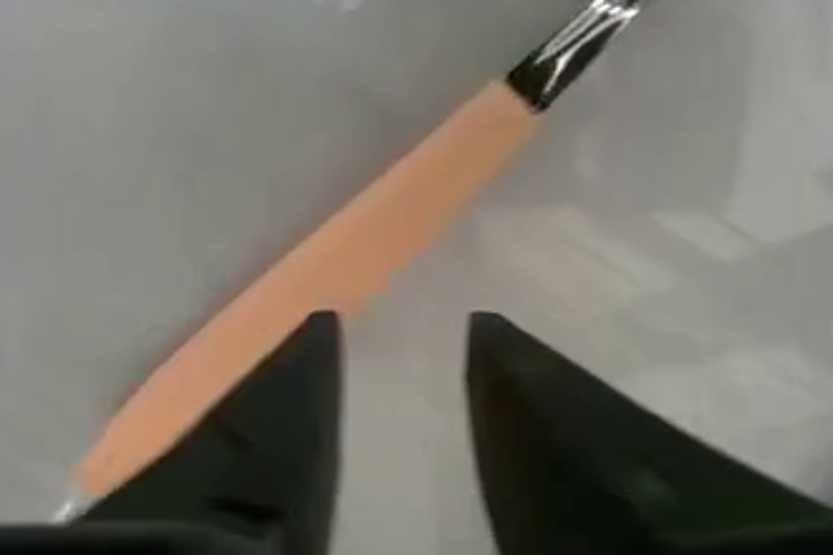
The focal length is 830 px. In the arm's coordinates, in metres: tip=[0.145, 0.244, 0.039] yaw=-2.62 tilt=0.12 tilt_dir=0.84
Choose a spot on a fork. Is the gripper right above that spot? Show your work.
Fork: at (400, 223)
Going straight down, the gripper lands at: (430, 227)
Offset right in the picture: about -0.006 m
Offset up in the picture: about 0.001 m
Picture right, in the arm's axes = (cos(yaw), sin(yaw)) = (cos(-2.62), sin(-2.62)) = (-0.867, -0.498)
Picture up, in the arm's axes = (-sin(yaw), cos(yaw)) = (0.498, -0.867)
Move = offset right * picture right + offset up * picture up = -0.006 * (-0.867, -0.498) + 0.001 * (0.498, -0.867) = (0.006, 0.002) m
New position = tip + move = (0.145, 0.244) + (0.006, 0.002) = (0.151, 0.246) m
Distance to move = sqrt(0.006^2 + 0.002^2) = 0.006 m
Lined up (within 0.02 m)? 0.006 < 0.02, so yes
